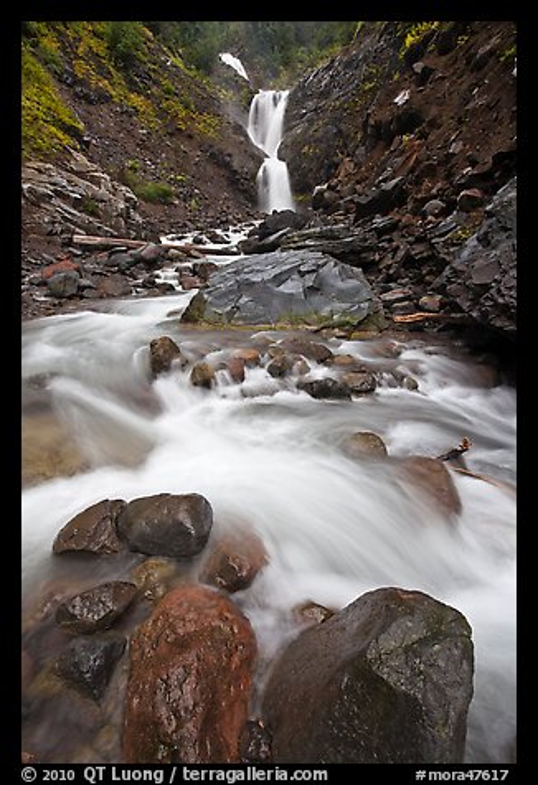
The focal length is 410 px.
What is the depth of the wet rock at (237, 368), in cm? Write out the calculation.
Edge pixels: (236, 356), (236, 383)
True span ≈ 33.1 cm
Span in the image = 383 − 356 = 27 px
Distance from the camera = focal length × true span / span in the image = 410 × 33.1 / 27 = 502.6 cm
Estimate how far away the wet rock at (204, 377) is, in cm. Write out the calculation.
Edge pixels: (202, 361), (202, 389)
True span ≈ 32.2 cm
Span in the image = 389 − 361 = 28 px
Distance from the camera = focal length × true span / span in the image = 410 × 32.2 / 28 = 471.5 cm
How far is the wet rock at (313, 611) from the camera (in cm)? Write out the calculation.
Edge pixels: (293, 608), (332, 615)
True span ≈ 21.7 cm
Span in the image = √((332 − 293)² + (615 − 608)²) = 40 px
Distance from the camera = focal length × true span / span in the image = 410 × 21.7 / 40 = 222.4 cm
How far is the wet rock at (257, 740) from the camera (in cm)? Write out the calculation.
Edge pixels: (255, 718), (255, 761)
True span ≈ 17.5 cm
Span in the image = 761 − 718 = 43 px
Distance from the camera = focal length × true span / span in the image = 410 × 17.5 / 43 = 166.9 cm
